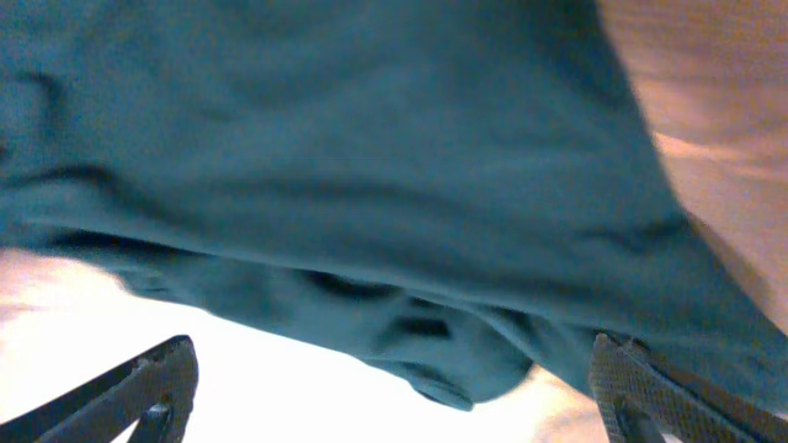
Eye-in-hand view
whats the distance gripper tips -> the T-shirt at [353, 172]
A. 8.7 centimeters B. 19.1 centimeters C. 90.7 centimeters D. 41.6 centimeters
B
